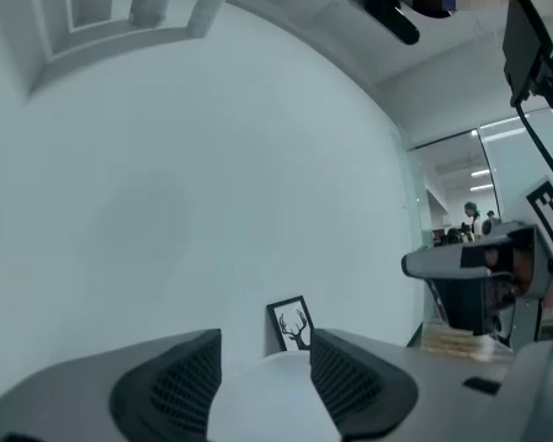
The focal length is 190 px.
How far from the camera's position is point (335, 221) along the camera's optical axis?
79.4cm

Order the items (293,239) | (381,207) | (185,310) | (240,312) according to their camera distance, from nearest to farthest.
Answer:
(185,310)
(240,312)
(293,239)
(381,207)

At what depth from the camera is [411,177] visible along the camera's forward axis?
4.899 ft

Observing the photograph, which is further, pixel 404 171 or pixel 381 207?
pixel 404 171

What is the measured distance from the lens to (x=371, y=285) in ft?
2.847

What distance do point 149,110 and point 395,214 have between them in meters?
1.480

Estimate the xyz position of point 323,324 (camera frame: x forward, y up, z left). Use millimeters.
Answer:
(627, -387, -182)

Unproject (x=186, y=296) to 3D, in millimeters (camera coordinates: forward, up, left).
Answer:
(398, -181, 219)

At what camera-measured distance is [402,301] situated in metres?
1.068

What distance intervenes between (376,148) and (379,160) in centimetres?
10.3

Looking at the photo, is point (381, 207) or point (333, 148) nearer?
point (333, 148)

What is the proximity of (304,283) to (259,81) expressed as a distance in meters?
0.854

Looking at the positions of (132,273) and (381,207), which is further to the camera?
(381,207)

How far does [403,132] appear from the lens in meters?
1.773

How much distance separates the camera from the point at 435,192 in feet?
10.137

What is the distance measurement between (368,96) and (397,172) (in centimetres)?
79.2

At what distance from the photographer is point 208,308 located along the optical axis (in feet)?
1.385

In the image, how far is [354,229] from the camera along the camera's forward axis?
86.4cm

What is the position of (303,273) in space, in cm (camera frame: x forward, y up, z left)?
(62.6, -18.4, -9.6)

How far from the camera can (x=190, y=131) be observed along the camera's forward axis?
0.497 m

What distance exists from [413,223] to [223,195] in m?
1.556

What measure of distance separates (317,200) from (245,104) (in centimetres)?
46.6

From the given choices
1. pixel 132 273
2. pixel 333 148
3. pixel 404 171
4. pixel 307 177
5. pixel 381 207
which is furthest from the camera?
pixel 404 171
